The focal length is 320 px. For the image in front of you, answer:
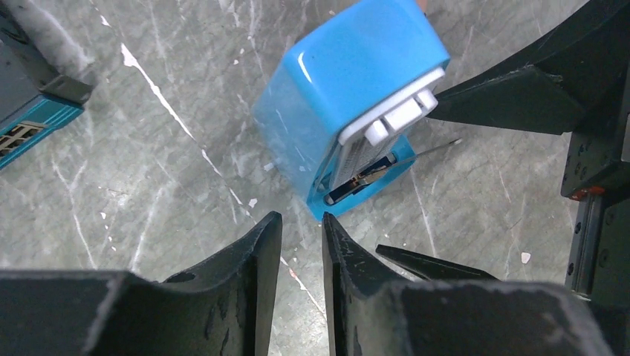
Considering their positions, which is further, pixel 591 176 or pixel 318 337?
pixel 318 337

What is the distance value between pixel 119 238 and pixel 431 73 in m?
0.285

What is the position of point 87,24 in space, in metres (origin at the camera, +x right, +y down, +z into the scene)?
(-0.194, -0.134, 0.271)

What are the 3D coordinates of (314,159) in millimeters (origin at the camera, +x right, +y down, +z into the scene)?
(0, -7, 116)

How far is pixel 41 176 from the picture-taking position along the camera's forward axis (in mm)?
271

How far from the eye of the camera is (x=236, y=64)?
0.275 m

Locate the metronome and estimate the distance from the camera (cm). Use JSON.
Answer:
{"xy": [350, 96], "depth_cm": 8.1}

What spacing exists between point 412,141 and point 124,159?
24.8 cm

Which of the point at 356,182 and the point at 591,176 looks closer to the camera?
the point at 591,176

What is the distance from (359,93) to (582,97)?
130 mm

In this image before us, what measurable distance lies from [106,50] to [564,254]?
0.438 m

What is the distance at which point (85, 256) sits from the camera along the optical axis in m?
0.272

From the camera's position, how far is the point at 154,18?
0.273 meters

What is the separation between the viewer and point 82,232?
27.2 centimetres

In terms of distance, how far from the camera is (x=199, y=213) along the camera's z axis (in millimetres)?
274

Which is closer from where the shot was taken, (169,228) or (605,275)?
(605,275)

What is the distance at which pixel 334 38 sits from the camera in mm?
80

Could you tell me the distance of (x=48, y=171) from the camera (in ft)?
0.888
